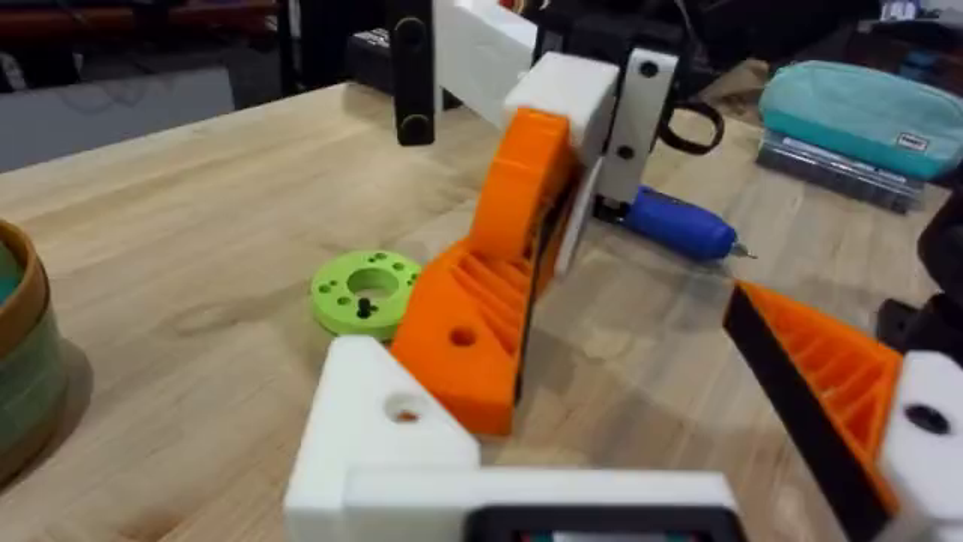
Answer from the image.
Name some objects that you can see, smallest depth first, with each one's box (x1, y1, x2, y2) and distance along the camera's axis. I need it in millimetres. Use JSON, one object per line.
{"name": "green plastic disc", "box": [310, 250, 421, 340], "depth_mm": 423}
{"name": "blue screwdriver", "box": [620, 187, 757, 262], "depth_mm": 509}
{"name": "teal pencil case", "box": [760, 62, 963, 181], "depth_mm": 682}

